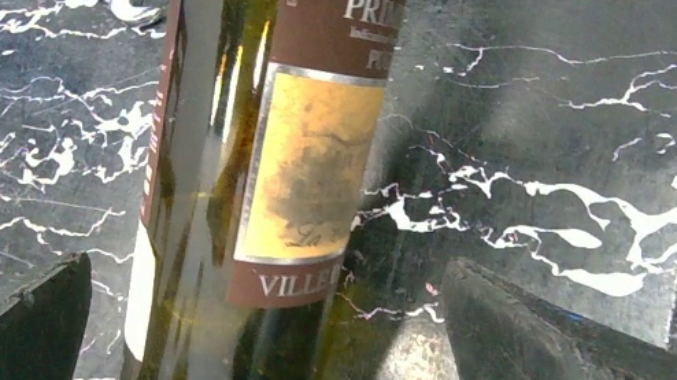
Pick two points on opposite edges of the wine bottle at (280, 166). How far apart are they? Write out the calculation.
Real size ~ 6.7 cm
Edges: (149, 145), (360, 179)
Apparent size = sqrt((360 - 149)**2 + (179 - 145)**2) = 214 px
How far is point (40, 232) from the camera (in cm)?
34.9
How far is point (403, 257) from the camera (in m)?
0.26
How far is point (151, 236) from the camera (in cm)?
19.1
